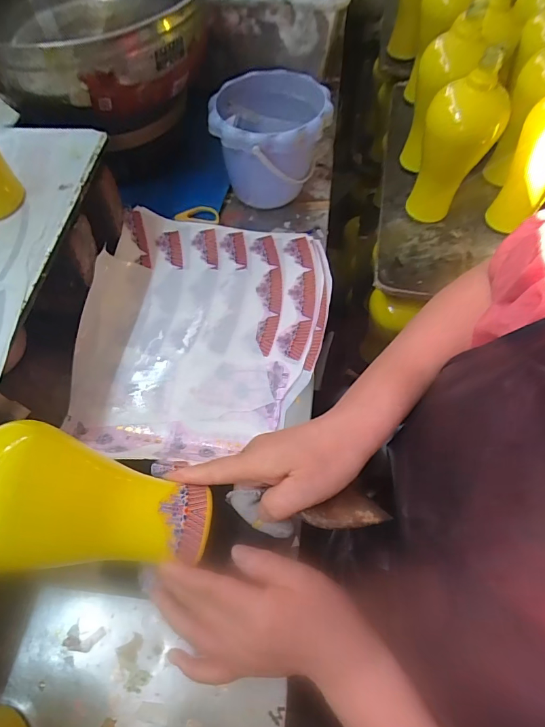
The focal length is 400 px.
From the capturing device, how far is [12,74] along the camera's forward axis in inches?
19.89

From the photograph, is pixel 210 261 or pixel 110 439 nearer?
pixel 110 439

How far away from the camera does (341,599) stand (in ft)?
0.863

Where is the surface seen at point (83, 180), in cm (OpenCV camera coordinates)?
(-21.1, -18.9, 46.0)

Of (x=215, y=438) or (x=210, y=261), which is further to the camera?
(x=210, y=261)

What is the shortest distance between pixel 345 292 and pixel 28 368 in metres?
0.823

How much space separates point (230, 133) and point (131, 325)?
0.270 meters

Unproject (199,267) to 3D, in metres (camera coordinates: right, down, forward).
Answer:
(-0.109, -0.122, 0.585)

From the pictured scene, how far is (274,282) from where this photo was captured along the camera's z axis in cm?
56.7

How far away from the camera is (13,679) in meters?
0.287

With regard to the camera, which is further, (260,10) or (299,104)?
(260,10)

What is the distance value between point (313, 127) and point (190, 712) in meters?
0.662

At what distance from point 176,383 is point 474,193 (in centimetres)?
66.3

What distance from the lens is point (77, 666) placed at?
0.295 m

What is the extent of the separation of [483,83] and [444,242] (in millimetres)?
200

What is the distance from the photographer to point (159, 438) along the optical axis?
41.4cm

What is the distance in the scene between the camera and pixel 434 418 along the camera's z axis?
1.002ft

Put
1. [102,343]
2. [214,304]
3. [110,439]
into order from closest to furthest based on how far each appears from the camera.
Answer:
[110,439]
[102,343]
[214,304]

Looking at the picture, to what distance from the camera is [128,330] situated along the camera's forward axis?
1.671ft

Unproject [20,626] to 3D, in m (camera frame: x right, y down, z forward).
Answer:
(-0.242, 0.251, 0.313)

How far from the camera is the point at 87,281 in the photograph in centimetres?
47.5

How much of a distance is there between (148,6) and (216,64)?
0.186 m

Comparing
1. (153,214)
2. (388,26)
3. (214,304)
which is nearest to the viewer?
(214,304)
